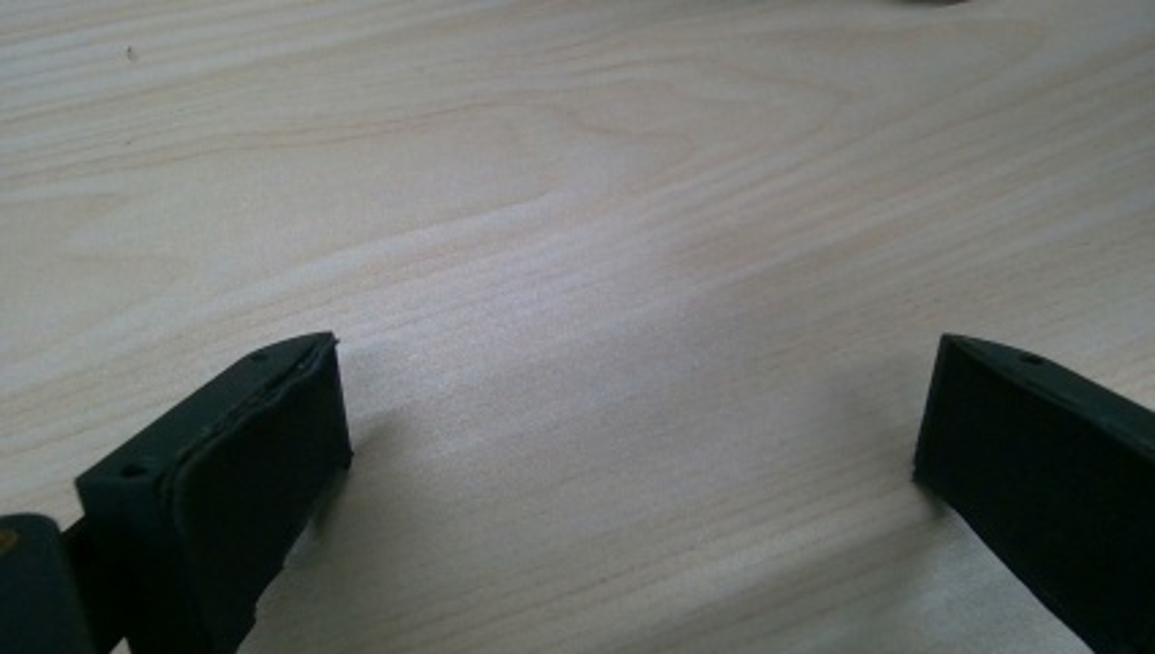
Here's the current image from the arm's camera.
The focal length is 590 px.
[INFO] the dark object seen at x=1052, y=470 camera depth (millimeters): 76
